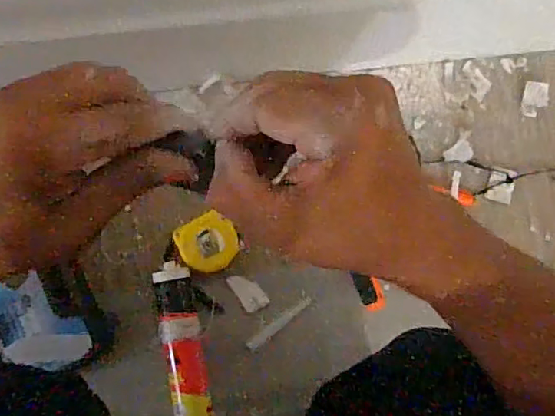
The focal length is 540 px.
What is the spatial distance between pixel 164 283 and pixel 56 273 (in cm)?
13.2

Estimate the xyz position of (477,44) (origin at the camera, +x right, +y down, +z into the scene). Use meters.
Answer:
(0.287, -0.235, 0.796)

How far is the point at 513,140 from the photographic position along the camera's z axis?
783 mm

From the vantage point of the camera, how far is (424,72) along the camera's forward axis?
0.786m

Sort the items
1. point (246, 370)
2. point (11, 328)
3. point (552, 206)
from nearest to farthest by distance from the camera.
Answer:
1. point (11, 328)
2. point (246, 370)
3. point (552, 206)

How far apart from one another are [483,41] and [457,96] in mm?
86

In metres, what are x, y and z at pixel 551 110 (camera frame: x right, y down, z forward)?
(0.392, -0.140, 0.794)

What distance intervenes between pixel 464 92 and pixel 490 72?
0.053 metres

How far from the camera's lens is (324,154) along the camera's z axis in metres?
0.229

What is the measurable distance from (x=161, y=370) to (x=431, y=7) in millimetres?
552

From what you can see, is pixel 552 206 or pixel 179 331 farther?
pixel 552 206

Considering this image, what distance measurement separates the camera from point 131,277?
2.240ft

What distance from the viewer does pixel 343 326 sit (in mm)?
723

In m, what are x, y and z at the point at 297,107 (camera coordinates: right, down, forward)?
(0.008, -0.043, 0.231)

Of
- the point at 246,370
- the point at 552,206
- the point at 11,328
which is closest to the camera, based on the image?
the point at 11,328

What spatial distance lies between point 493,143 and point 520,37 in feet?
0.517

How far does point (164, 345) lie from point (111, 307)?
8.2 centimetres

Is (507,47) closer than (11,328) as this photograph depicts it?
No

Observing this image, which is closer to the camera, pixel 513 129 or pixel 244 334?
pixel 244 334

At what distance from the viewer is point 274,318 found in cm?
72.4

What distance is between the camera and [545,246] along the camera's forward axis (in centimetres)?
77.7

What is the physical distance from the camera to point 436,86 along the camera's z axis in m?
0.789

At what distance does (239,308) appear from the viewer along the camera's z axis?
2.360 feet
